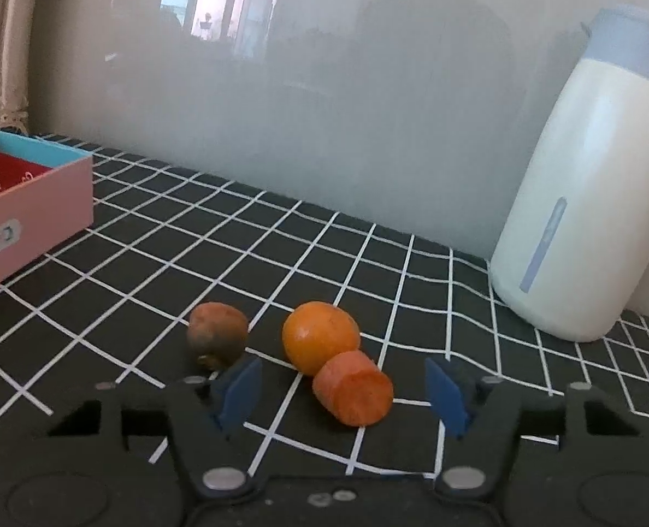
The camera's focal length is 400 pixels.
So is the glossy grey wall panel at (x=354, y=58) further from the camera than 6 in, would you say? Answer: yes
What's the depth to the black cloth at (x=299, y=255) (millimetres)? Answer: approximately 308 mm
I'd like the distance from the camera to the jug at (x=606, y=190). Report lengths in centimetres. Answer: approximately 22.3 cm
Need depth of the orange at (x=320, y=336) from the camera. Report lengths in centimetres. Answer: approximately 18.6 cm
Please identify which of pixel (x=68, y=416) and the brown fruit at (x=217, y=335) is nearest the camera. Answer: pixel (x=68, y=416)
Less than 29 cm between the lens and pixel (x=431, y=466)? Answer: yes
